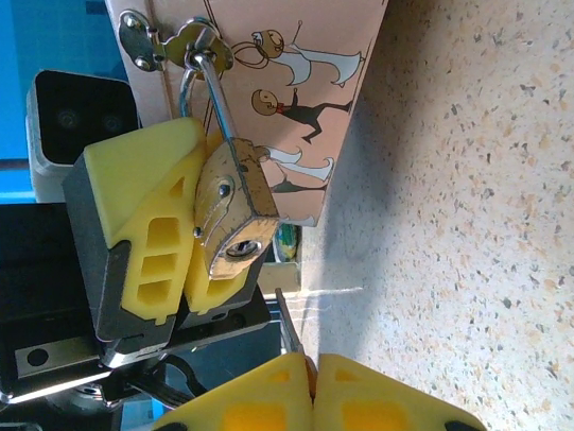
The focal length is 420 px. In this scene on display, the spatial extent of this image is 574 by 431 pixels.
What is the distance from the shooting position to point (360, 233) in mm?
281

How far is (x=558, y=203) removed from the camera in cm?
10.7

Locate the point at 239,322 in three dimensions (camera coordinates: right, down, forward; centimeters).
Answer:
(-2.0, 4.5, 17.5)

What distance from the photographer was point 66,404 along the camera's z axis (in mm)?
221

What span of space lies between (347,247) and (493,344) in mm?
181

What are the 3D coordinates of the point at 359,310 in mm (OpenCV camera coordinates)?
(51, 67, 290)

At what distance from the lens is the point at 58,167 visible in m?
0.178

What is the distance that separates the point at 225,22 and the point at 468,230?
11.1cm

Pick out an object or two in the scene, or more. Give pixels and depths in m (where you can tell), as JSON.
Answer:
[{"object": "brass padlock", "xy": [232, 213], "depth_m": 0.104}, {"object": "key", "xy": [289, 326]}, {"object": "pink cartoon tin", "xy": [285, 58], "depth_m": 0.145}]

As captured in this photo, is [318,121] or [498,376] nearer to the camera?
[498,376]

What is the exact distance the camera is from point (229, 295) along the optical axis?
150mm

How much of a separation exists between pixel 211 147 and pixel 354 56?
6.5cm

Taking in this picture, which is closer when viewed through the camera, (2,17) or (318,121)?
(318,121)

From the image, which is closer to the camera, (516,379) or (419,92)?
(516,379)

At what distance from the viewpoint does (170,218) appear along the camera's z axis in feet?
0.392

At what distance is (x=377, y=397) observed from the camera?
7.1 cm

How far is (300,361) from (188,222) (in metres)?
0.055

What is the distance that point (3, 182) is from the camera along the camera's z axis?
2.250ft
